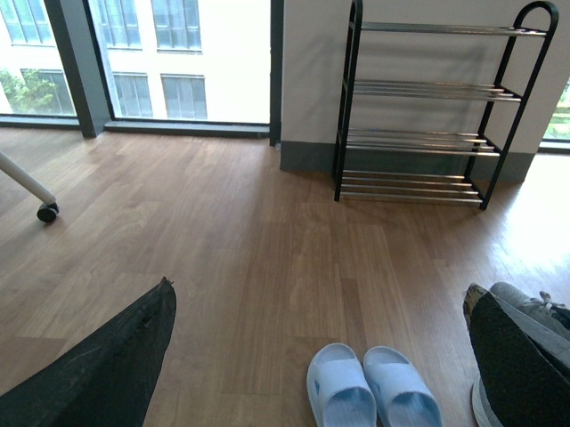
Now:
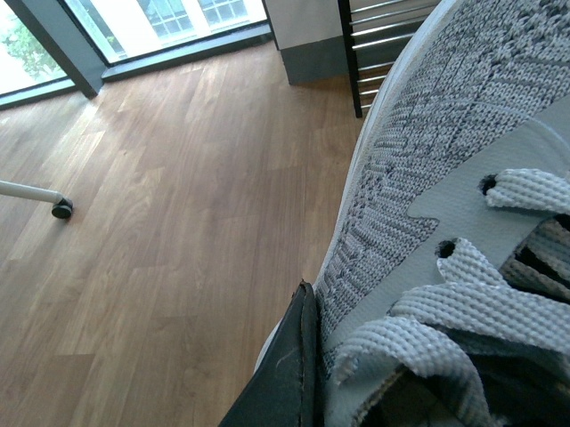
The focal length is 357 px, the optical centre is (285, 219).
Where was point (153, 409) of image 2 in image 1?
out of view
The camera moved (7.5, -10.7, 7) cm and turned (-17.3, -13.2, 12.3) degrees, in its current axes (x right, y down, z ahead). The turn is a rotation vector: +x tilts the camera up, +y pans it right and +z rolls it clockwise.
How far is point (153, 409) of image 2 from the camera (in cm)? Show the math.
Same point in image 1: out of view, so can't triangulate
Estimated depth ≈ 59.0 cm
